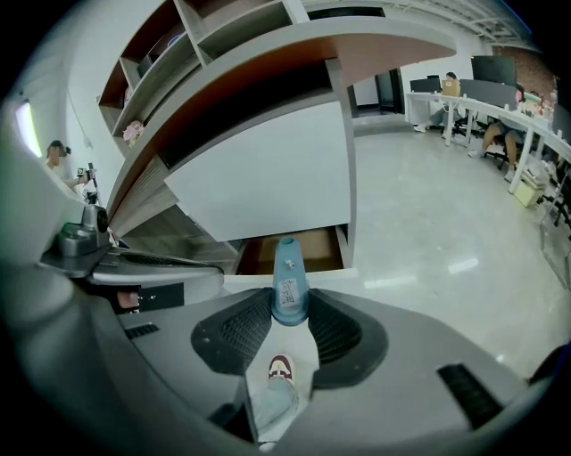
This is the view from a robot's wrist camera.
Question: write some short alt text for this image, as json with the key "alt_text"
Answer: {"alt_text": "fisheye view of a gripper holding a blue item near an open drawer in an office"}

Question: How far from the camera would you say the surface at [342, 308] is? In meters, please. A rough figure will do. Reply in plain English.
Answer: Looks like 0.07 metres.

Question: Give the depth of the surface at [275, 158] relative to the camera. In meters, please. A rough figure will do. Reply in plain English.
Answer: Looks like 0.11 metres.

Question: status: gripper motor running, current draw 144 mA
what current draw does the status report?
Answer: the status reports a current draw of 144 mA.

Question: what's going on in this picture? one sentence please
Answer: a gripper holds a blue object with a square printed code on it in front of a cabinet with an open drawer, in an office where people sit at desks.

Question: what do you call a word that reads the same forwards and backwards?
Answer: a palindrome

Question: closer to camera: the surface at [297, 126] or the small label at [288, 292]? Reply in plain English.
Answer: The surface at [297, 126] is the nearer one.

